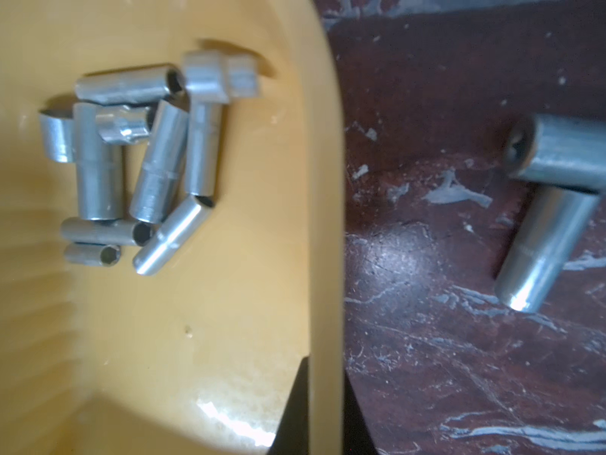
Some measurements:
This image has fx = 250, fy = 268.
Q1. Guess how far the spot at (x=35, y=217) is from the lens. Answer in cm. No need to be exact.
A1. 13

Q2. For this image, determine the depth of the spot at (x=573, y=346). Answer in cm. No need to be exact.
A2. 12

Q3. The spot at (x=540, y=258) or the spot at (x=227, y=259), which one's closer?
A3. spot at (x=540, y=258)

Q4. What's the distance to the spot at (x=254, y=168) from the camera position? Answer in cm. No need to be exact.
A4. 11

